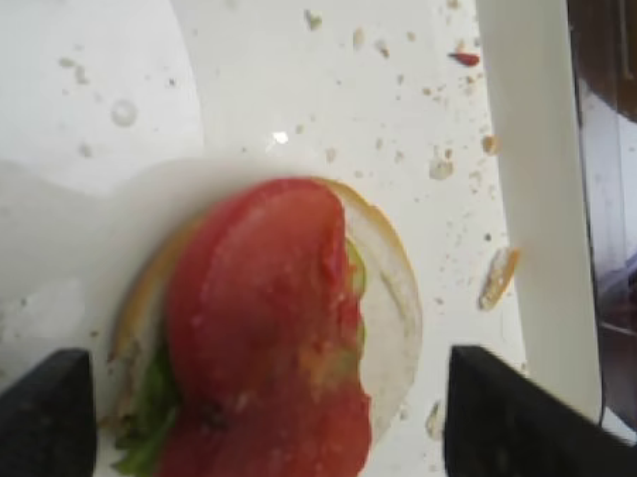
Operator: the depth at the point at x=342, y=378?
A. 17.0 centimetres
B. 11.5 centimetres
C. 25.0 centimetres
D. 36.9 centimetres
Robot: A. 17.0 centimetres
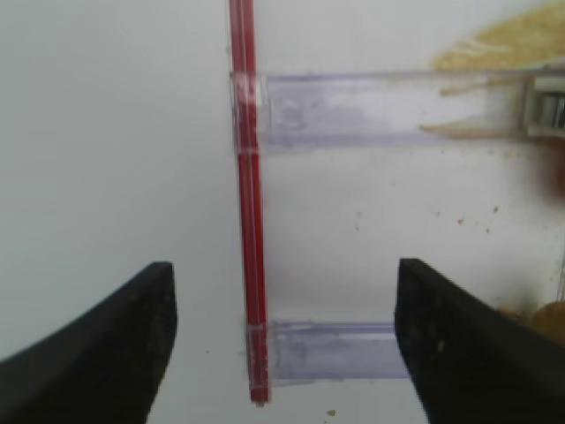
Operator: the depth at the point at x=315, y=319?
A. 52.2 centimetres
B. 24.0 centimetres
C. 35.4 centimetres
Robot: B. 24.0 centimetres
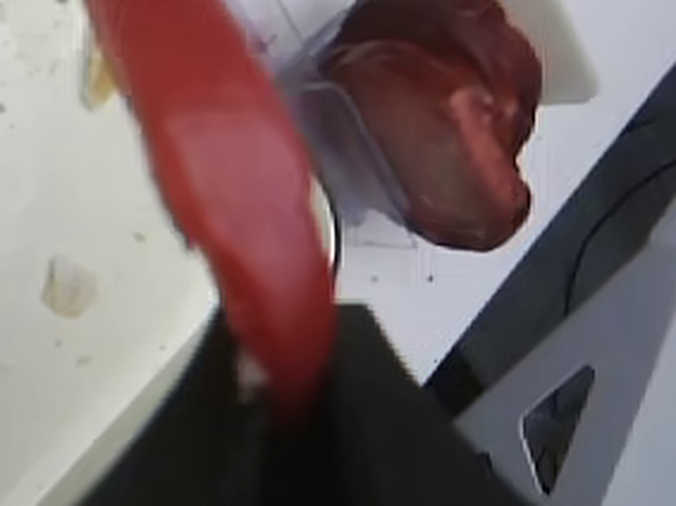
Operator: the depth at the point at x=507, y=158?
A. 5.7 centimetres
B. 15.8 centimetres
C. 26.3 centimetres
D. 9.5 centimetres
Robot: C. 26.3 centimetres
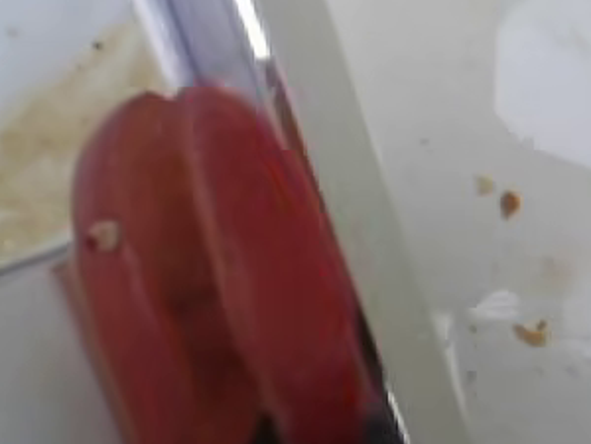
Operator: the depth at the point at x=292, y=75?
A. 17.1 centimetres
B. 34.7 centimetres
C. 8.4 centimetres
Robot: A. 17.1 centimetres
